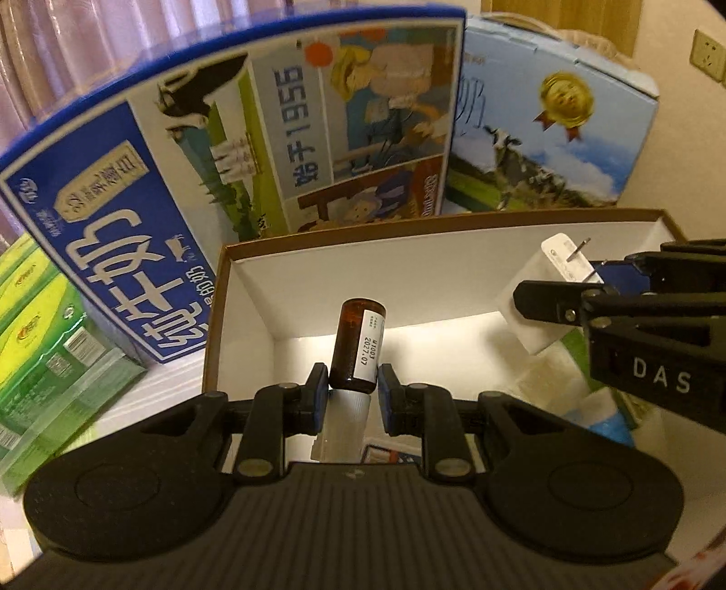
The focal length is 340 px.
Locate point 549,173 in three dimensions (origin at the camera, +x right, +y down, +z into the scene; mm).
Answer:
(173, -104, 253)

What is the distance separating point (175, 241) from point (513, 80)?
0.28m

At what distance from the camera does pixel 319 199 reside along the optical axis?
0.692 feet

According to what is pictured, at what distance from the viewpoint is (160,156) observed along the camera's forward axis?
0.462 ft

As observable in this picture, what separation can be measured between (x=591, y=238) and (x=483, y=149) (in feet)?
0.45

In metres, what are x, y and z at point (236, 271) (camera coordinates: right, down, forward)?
(-0.071, -0.011, 0.195)

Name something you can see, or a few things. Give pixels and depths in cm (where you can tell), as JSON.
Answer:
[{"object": "dark blue carton", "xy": [254, 135], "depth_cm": 15.8}, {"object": "small amber glass bottle", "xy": [358, 344]}, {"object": "open white-lined cardboard box", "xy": [408, 253], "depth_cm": 20.5}]

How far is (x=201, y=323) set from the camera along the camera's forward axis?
0.25 meters

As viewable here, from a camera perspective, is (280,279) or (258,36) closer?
(258,36)

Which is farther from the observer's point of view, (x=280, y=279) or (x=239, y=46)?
(x=280, y=279)

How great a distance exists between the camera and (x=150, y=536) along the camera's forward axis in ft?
0.12

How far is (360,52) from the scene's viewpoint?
144 millimetres

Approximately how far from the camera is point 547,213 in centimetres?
19.0

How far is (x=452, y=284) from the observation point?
9.31 inches

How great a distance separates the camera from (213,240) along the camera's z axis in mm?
197

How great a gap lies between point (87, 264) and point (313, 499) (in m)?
0.20

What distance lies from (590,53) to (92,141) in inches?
14.34

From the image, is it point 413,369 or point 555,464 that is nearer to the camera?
point 555,464
